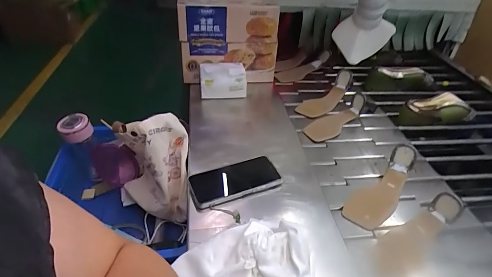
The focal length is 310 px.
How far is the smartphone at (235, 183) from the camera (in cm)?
58.4
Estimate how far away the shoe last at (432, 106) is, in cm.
87.4
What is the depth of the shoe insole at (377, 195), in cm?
63.3
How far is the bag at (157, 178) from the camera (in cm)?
62.2
